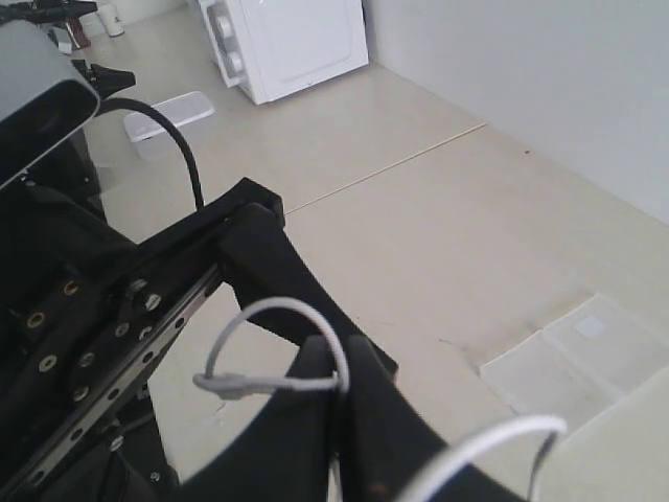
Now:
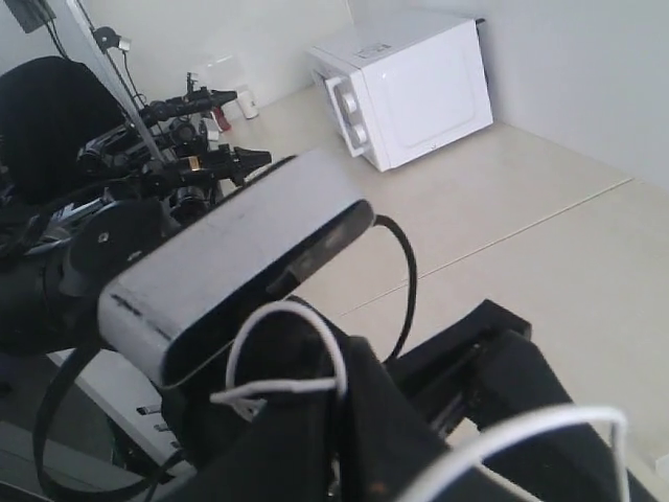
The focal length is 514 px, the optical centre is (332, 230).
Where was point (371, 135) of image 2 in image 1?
[247, 64]
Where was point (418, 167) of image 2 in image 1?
[294, 103]
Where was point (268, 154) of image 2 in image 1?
[131, 75]
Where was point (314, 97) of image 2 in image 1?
[187, 19]
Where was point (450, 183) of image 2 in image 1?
[324, 121]
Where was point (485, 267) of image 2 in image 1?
[352, 202]
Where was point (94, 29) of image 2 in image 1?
out of view
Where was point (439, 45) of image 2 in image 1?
out of view
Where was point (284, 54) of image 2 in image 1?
out of view
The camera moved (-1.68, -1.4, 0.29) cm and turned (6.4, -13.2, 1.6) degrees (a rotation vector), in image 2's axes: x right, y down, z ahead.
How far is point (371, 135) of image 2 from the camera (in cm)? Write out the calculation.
In image 1: (247, 64)
Lens distortion: small
With the camera's turn undone = (247, 64) rotated by (-6.4, 13.2, -1.6) degrees = (363, 128)
Parallax in x = 363 - 371 = -8 px, too small to triangulate
Depth by eye ≈ 115.3 cm
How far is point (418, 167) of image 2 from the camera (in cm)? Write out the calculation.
In image 1: (294, 103)
Lens distortion: small
With the camera's turn undone = (294, 103) rotated by (-6.4, 13.2, -1.6) degrees = (410, 161)
Parallax in x = 410 - 418 = -8 px, too small to triangulate
Depth by eye ≈ 118.0 cm
